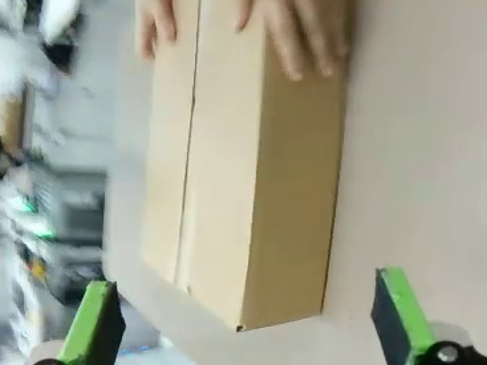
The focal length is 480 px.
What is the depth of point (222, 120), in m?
0.46
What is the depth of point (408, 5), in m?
0.40
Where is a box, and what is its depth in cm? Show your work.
Location: (246, 141)
Endpoints: (230, 325), (254, 15)
Span in pixels = √((254 - 230)² + (325 - 15)²) = 311 px
Physical span ≈ 28.9 cm
Depth = focal length × physical span / span in pixels = 480 × 28.9 / 311 = 44.6 cm
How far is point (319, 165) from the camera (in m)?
0.45
